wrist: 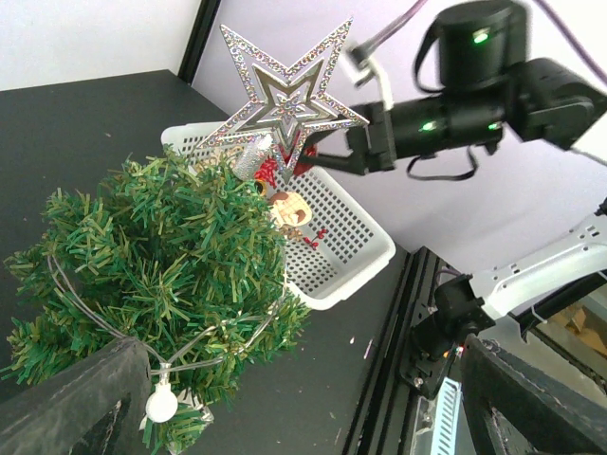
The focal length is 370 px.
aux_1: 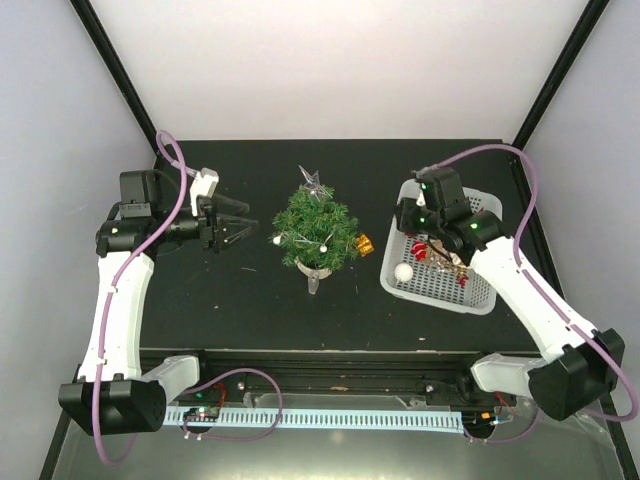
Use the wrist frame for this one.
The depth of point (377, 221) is 92.8 cm.
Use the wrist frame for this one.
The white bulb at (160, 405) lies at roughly 18.6 cm from the camera.
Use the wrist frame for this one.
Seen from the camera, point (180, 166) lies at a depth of 20.9 cm.
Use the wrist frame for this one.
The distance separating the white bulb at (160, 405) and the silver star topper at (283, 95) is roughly 16.5 cm.
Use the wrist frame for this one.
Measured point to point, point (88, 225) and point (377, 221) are 78.1 cm apart.
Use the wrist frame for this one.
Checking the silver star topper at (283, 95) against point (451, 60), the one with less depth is the silver star topper at (283, 95).
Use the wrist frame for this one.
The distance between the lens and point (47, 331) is 21.1 cm.
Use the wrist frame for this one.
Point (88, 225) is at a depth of 20.7 cm.
